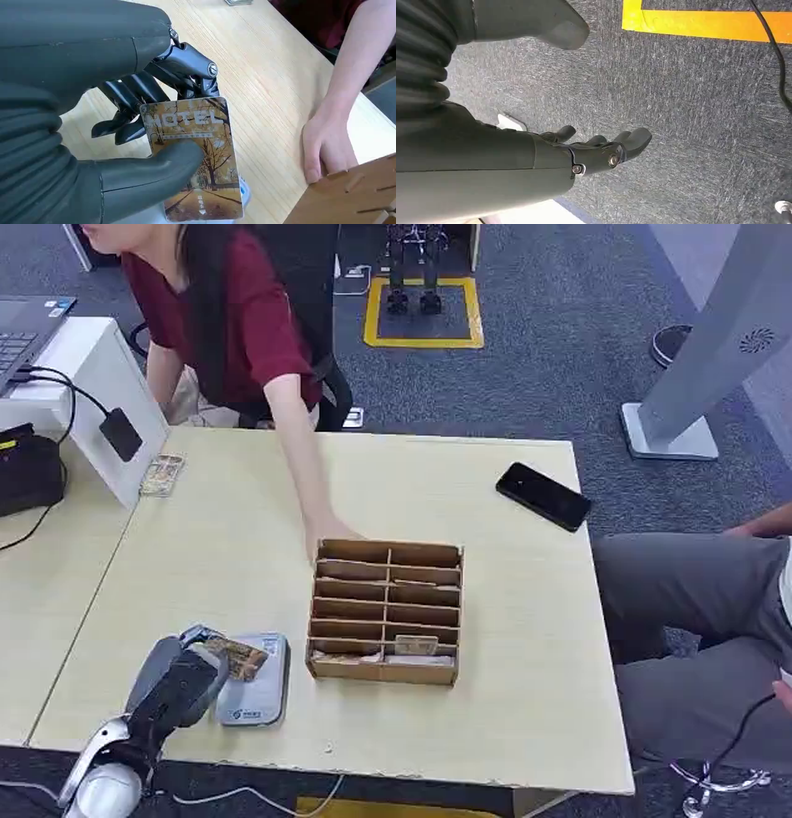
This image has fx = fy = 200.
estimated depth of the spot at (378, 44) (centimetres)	30.3
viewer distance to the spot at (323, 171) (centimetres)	24.8
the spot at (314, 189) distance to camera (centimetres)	22.6
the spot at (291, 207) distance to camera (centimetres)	21.5
